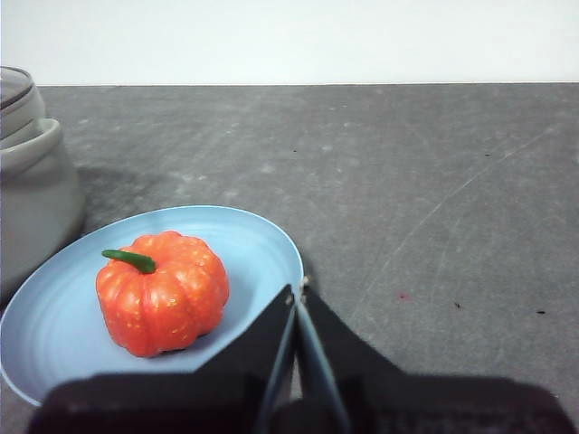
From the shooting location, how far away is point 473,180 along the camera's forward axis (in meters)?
0.422

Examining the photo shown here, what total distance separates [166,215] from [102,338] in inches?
4.81

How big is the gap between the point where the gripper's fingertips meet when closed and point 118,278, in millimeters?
153

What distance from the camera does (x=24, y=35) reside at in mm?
805

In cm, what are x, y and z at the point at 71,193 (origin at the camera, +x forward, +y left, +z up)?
(34.1, 18.8, 1.9)

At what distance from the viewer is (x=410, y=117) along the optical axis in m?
0.577

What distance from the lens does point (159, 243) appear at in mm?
272

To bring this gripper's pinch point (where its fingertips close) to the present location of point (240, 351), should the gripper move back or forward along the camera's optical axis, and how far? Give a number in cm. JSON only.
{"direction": "back", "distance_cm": 4.8}

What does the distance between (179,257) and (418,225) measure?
21.1 cm

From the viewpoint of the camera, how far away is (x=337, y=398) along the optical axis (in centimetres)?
7.3

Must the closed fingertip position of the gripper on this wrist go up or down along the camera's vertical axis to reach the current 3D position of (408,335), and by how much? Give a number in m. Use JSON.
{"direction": "down", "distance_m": 0.052}

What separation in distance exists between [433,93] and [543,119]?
0.571 ft

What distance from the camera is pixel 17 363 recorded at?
248mm

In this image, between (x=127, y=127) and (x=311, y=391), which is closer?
(x=311, y=391)

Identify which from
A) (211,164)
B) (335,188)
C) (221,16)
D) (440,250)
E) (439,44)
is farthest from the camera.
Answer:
(221,16)

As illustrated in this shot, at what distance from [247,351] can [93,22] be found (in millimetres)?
866

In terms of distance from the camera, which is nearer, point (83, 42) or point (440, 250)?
point (440, 250)

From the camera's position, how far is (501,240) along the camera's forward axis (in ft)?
1.108

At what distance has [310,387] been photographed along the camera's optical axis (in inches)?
3.90

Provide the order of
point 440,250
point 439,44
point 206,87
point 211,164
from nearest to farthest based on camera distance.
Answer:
1. point 440,250
2. point 211,164
3. point 439,44
4. point 206,87

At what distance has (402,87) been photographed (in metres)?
0.698

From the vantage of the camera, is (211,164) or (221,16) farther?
(221,16)

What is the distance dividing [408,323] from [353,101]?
1.507 feet

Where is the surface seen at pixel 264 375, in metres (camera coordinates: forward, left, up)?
(0.077, 0.006, -0.030)

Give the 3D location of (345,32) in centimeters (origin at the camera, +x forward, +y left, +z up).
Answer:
(69.3, -8.2, 31.1)

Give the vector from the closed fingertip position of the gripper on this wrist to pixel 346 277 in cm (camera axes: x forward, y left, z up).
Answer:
(18.2, -3.9, -2.2)

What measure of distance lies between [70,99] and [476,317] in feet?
2.576
